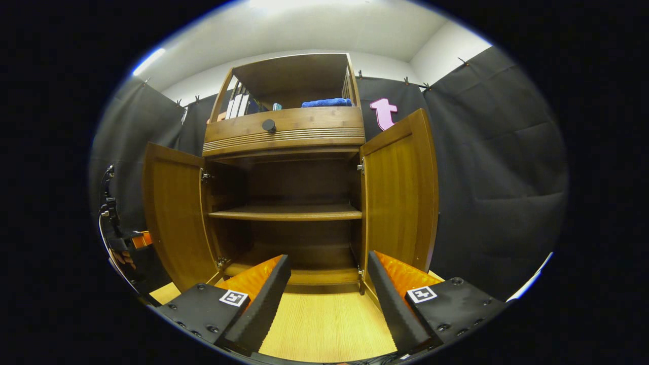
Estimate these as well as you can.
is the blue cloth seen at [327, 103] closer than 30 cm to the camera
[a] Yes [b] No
[b] No

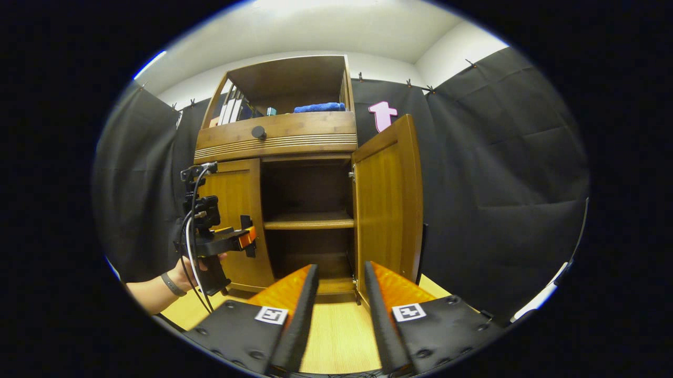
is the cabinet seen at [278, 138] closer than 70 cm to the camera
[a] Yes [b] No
[a] Yes

